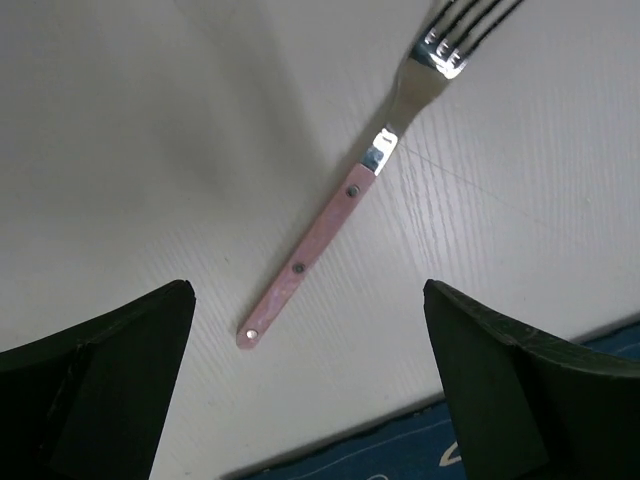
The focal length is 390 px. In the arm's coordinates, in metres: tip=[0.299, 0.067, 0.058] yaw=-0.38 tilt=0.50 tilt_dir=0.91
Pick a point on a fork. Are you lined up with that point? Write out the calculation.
Fork: pixel (345, 206)
Going straight down, the gripper lands at: (296, 238)
Gap right in the image ≈ 0.025 m
Gap up in the image ≈ 0.016 m
Image right, in the arm's axes = (cos(yaw), sin(yaw)) = (cos(-0.38), sin(-0.38)) = (0.929, -0.371)
Image up, in the arm's axes = (-sin(yaw), cos(yaw)) = (0.371, 0.929)
Move = gap right × image right + gap up × image up = 0.025 × (0.929, -0.371) + 0.016 × (0.371, 0.929) = (0.029, 0.006) m
Target = tip + move = (0.299, 0.067) + (0.029, 0.006) = (0.328, 0.073) m
Distance to move = √(0.029² + 0.006²) = 0.030 m
Lined up (within 0.02 m)? 0.030 ≥ 0.02, so no
